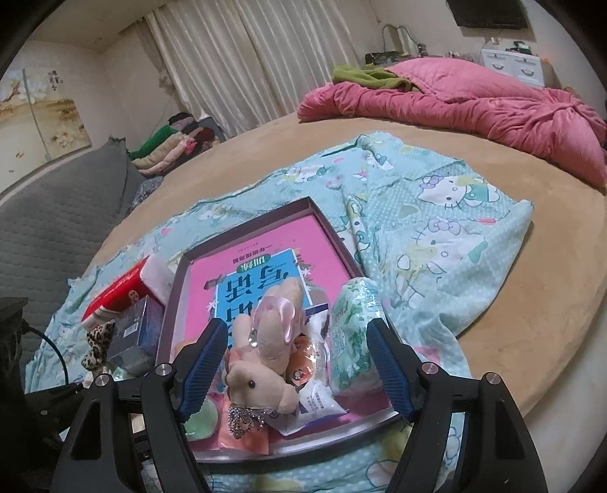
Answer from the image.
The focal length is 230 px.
whats closer to the camera the spot at pixel (x=469, y=406) or the Hello Kitty sheet at (x=448, y=212)
The spot at pixel (x=469, y=406).
Could you estimate how far the pink quilt at (x=474, y=110) is from the camera?
Approximately 35.1cm.
What distance is there between the green tissue pack at (x=351, y=338) and the spot at pixel (x=397, y=139)?
Approximately 53.8cm.
